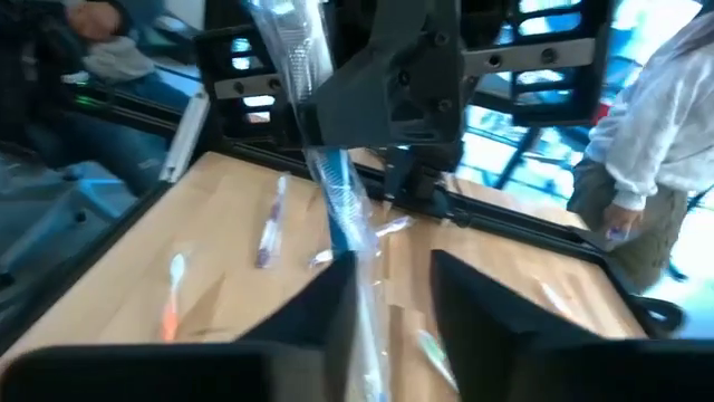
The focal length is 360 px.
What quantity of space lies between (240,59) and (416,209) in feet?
1.532

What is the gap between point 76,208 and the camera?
4.363 ft

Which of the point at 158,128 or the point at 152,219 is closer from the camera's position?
the point at 152,219

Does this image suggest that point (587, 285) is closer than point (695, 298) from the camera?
Yes

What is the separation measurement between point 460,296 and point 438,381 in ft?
1.125

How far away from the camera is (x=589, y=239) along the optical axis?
0.701 m

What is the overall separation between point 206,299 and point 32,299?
144 mm

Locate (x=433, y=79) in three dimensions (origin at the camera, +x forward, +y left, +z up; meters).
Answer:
(0.139, -0.027, 0.047)

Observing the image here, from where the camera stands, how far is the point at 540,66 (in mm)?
143

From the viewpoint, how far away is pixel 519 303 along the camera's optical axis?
0.232ft

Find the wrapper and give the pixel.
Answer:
[353,219]

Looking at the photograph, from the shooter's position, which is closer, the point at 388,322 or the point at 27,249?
the point at 388,322

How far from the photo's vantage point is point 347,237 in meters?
0.124

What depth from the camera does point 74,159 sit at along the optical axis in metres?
1.000

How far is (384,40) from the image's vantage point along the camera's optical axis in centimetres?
12.6

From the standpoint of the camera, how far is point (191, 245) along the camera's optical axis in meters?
0.422

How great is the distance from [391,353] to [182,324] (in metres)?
0.212

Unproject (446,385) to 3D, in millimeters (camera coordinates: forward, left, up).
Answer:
(372, -86, -192)
